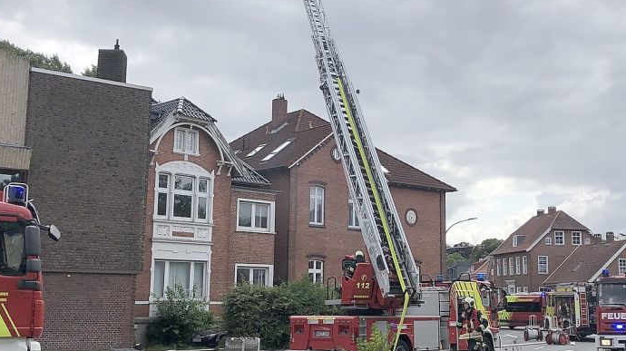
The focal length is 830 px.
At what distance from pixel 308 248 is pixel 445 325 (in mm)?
16209

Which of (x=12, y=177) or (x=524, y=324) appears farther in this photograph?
(x=524, y=324)

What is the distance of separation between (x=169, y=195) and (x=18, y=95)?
8143 mm

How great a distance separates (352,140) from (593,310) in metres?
8.05

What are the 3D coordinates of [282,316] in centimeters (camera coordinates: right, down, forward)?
(-103, 472, 2817)

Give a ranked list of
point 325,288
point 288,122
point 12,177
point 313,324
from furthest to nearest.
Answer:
point 288,122 > point 325,288 > point 12,177 > point 313,324

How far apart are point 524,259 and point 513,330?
3261cm

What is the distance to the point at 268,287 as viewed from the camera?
28.5 metres

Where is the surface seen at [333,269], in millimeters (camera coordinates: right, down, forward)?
(880, 4101, 36534)

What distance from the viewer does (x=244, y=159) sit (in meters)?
40.1

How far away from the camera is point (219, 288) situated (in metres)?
31.3

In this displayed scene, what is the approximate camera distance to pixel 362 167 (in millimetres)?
18776

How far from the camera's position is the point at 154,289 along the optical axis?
2946 cm

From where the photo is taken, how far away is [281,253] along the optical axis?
35.5m

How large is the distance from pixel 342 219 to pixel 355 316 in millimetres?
19064

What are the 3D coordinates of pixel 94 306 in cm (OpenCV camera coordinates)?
(-632, 379, 2404)

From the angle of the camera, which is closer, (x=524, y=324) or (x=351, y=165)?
(x=351, y=165)

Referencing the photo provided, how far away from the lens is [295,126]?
4123 centimetres

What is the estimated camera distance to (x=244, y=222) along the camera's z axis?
32797mm

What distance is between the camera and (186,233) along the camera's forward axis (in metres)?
30.4

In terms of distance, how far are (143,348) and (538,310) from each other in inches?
1000

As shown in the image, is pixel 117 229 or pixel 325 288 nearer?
pixel 117 229

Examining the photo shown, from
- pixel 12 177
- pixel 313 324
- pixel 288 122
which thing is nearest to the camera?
pixel 313 324
